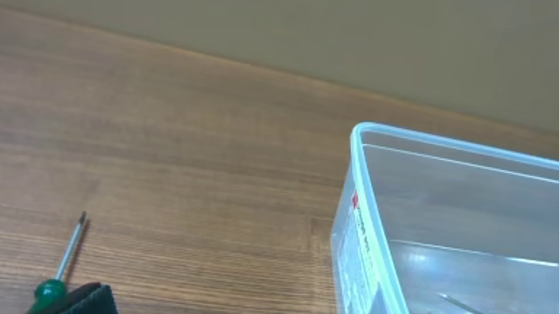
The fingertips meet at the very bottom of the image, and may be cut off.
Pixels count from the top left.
Looking at this photo, what's the depth of the green screwdriver in cm? No need to be exact.
=> 25cm
How far ahead, along the approach direction, is the container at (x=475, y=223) from the gripper fingers in cm? No need to be exact.
=> 25cm
Tell me the sideways offset of the green screwdriver relative to the end effector. Answer in cm. No need to be exact.
=> Left by 16cm
